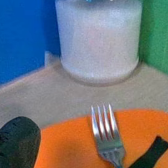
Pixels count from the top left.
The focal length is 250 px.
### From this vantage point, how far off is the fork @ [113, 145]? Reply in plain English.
It's roughly 23.5cm from the lens.

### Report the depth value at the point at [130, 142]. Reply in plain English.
I'd say 24.1cm.

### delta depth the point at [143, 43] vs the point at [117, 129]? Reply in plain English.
About 11.4cm further away.

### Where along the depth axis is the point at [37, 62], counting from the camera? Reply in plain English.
The point at [37, 62] sits about 36.4cm away.

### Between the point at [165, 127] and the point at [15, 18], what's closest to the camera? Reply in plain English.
I'd say the point at [165, 127].

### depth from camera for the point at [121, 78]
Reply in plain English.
Roughly 32.7cm from the viewpoint.

